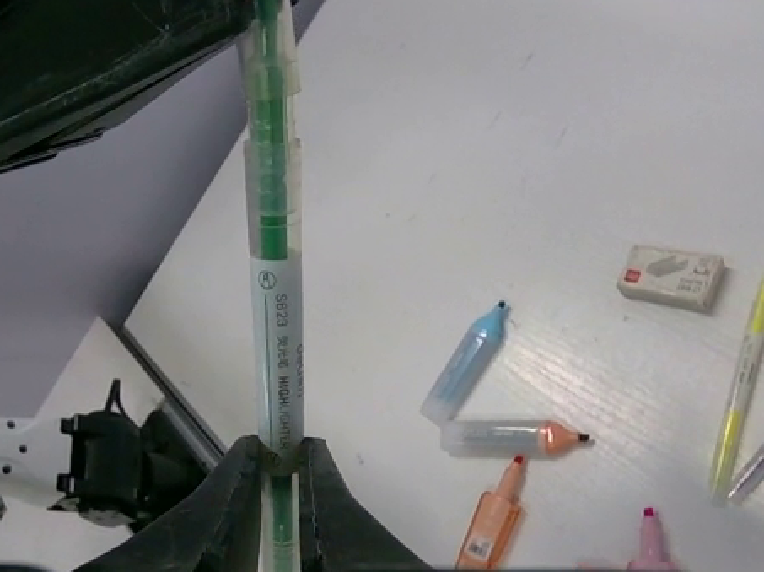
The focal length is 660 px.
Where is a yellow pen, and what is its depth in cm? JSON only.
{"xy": [742, 382], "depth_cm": 38.2}
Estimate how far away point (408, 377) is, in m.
0.531
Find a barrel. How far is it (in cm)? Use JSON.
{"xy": [272, 272], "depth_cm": 12.3}
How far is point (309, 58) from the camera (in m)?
0.728
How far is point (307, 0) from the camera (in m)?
0.769
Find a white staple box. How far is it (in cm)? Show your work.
Location: (672, 275)
Opposite edges: (666, 304), (677, 249)
Span in the image = sqrt((677 - 666)^2 + (304 - 249)^2) = 56 px
Physical span: about 3.6 cm
Depth = focal length * physical span / span in the image = 660 * 3.6 / 56 = 42.4 cm
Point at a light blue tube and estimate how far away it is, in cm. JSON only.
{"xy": [464, 361], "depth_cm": 49.4}
